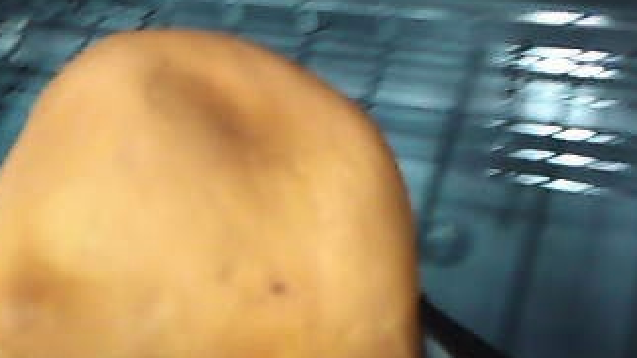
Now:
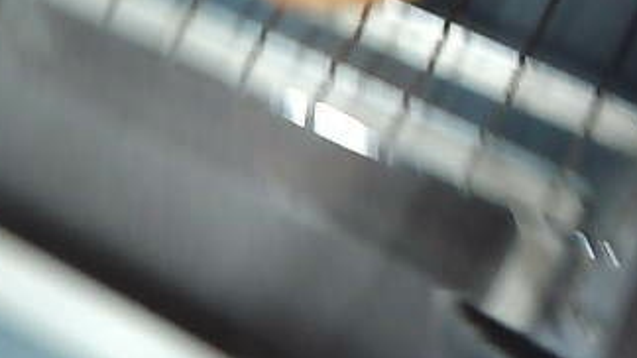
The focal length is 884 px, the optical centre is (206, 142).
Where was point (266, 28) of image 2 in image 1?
out of view
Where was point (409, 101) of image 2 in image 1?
out of view
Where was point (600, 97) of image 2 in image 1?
out of view
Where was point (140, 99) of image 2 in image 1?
out of view
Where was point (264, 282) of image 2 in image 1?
out of view
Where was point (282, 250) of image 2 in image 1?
out of view
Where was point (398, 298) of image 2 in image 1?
out of view
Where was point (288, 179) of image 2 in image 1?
out of view
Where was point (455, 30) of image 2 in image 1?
out of view
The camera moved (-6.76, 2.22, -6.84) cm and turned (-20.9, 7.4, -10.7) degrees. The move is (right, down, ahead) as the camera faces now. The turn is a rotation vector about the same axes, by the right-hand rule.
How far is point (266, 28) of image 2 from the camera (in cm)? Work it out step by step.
Same point in image 1: out of view, so can't triangulate
Depth ≈ 29.5 cm
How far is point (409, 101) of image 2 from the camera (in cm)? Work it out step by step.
Same point in image 1: out of view, so can't triangulate
Depth ≈ 27.7 cm
